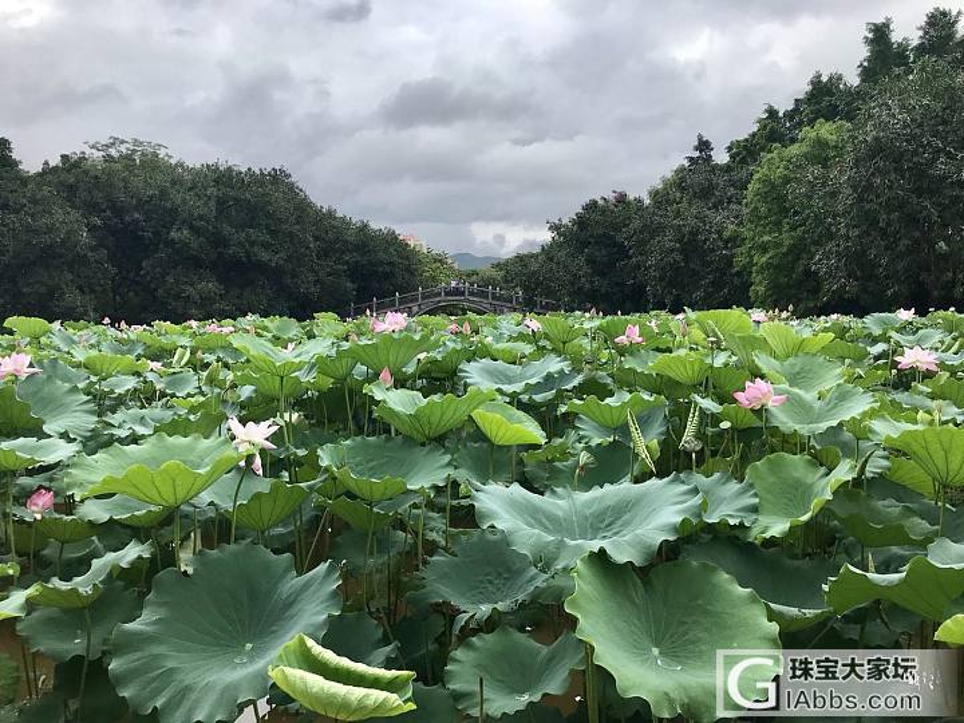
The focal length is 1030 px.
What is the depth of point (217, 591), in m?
2.395
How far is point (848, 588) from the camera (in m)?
2.311
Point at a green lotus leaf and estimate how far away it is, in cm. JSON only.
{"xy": [588, 520], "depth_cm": 240.4}
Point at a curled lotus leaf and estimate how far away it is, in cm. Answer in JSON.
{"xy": [339, 683], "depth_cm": 227.2}
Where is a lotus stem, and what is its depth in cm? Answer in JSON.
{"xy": [86, 660], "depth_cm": 242.0}
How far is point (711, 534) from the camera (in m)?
2.440
